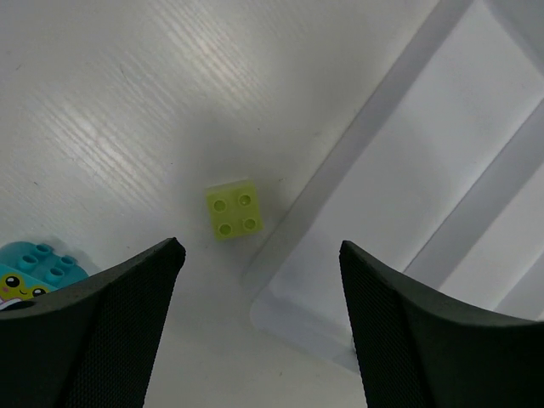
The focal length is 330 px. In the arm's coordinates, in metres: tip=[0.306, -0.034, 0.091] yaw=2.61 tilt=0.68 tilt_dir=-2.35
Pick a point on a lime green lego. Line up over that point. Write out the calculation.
Lime green lego: pixel (233, 203)
Spot straight below the gripper: (242, 211)
Offset right in the image ≈ -0.006 m
Offset up in the image ≈ 0.005 m
Image right, in the arm's axes = (cos(yaw), sin(yaw)) = (cos(2.61), sin(2.61)) = (-0.862, 0.507)
Image up, in the arm's axes = (-sin(yaw), cos(yaw)) = (-0.507, -0.862)
Move = offset right × image right + offset up × image up = -0.006 × (-0.862, 0.507) + 0.005 × (-0.507, -0.862) = (0.003, -0.007) m
Goal = tip + move = (0.306, -0.034) + (0.003, -0.007) = (0.309, -0.041) m
Length of the move = √(0.003² + (-0.007)²) = 0.008 m
Lined up before the move (within 0.02 m)? 0.008 < 0.02, so yes
